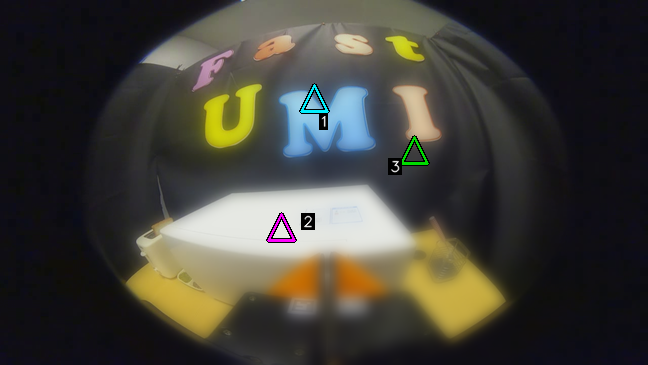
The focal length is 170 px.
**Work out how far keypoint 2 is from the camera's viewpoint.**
About 201 mm from the camera.

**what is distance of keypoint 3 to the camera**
Roughly 552 mm from the viewpoint.

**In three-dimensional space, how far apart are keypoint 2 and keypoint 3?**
I'd say 568 mm.

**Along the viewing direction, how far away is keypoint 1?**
Somewhere near 536 mm.

